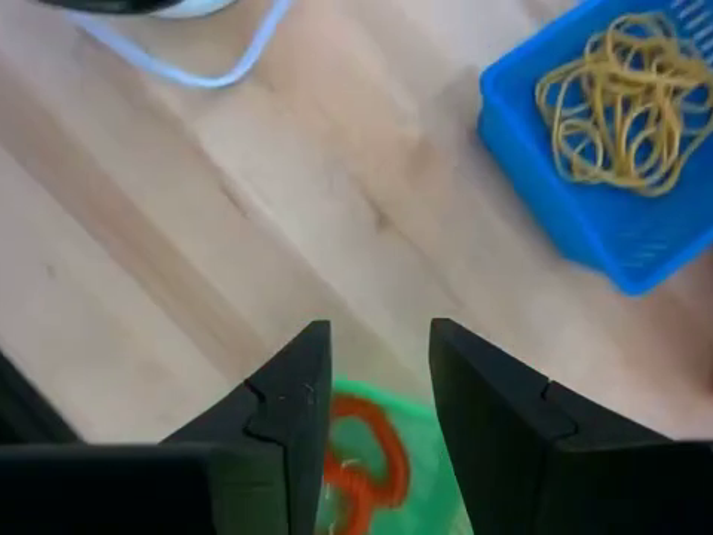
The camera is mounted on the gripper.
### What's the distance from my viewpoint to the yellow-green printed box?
I don't see the yellow-green printed box anywhere in the frame.

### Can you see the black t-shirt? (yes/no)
no

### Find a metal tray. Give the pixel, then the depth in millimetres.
This photo doesn't show any metal tray.

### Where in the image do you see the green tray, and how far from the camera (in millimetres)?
[415, 461], 248 millimetres

